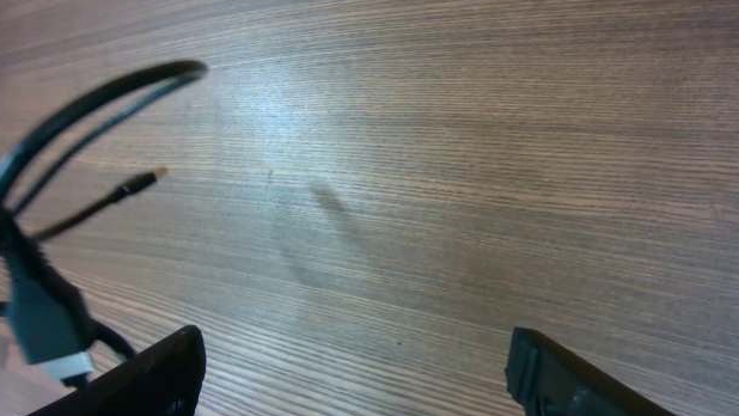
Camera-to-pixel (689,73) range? approximately 22.2 cm
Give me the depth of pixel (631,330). approximately 23.6 cm
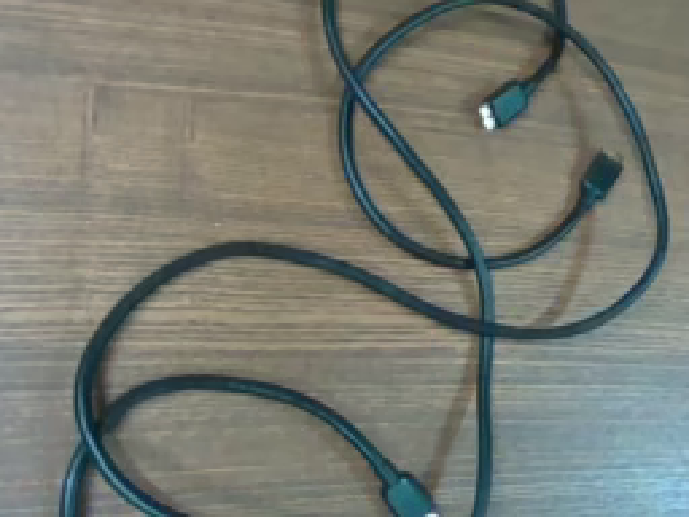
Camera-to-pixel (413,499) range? approximately 35.1 cm
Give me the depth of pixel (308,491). approximately 35.0 cm
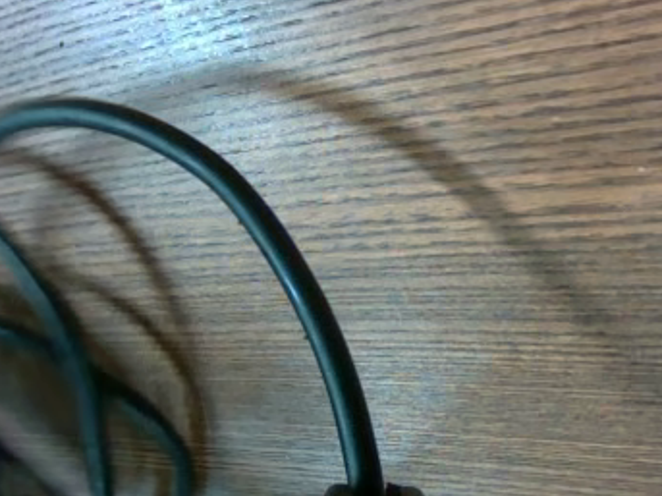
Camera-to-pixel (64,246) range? approximately 17.8 cm
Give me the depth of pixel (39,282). approximately 18.7 cm
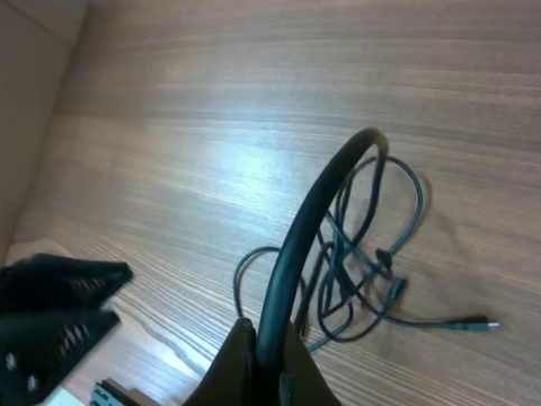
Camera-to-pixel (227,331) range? approximately 54.2 cm
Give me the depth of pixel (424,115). approximately 47.5 cm
